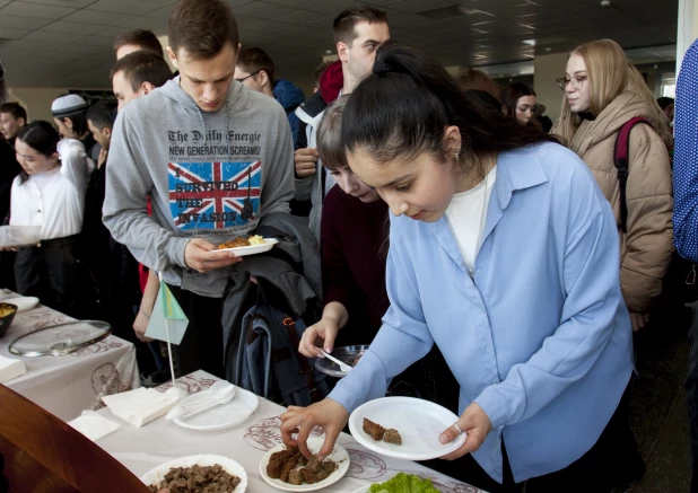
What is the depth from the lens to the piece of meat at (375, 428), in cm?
101.3
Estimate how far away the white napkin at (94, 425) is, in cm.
125.8
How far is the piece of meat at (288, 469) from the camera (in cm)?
104.7
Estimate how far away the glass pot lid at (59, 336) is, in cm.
180.7
